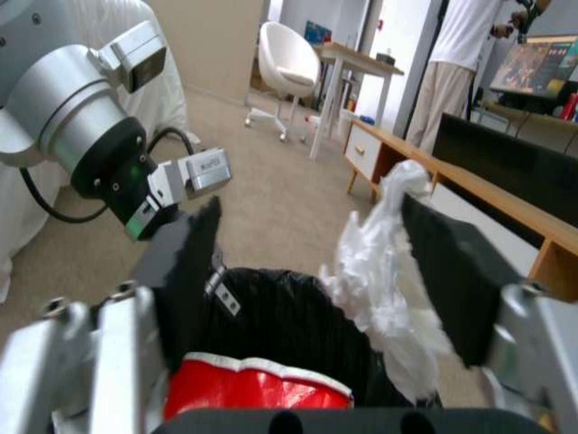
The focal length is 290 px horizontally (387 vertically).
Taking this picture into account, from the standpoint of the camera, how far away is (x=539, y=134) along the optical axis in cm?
214.2

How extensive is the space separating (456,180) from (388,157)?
614mm

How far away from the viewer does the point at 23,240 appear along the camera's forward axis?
681 millimetres

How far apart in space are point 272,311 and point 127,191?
15.1 centimetres

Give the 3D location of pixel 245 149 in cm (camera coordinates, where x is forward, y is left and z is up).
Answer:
(213.0, 31.3, 37.1)

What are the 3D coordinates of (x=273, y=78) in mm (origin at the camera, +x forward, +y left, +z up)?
(2599, 143, 931)

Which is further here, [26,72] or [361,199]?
[361,199]

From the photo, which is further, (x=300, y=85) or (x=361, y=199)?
(x=300, y=85)

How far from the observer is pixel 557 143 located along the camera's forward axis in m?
2.02

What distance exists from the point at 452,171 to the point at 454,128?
468mm

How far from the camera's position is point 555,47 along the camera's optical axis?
7.041ft

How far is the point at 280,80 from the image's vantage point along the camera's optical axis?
259.9 centimetres

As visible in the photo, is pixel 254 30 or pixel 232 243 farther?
pixel 254 30

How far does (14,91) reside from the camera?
0.21 meters

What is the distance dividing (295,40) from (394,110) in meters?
1.52

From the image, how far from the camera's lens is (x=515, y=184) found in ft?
4.05

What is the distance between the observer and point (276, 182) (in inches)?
69.56
